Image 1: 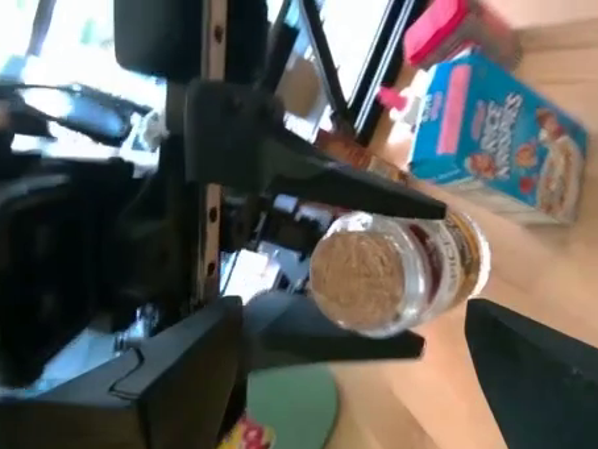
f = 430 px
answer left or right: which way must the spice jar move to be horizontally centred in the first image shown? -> left
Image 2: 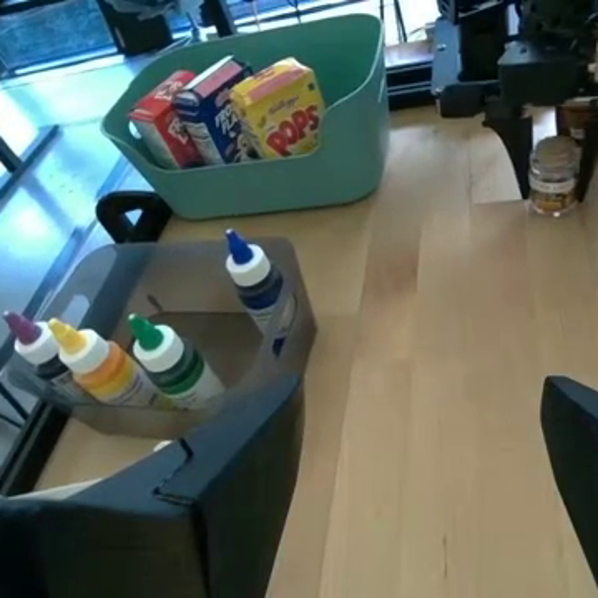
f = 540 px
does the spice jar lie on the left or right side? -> right
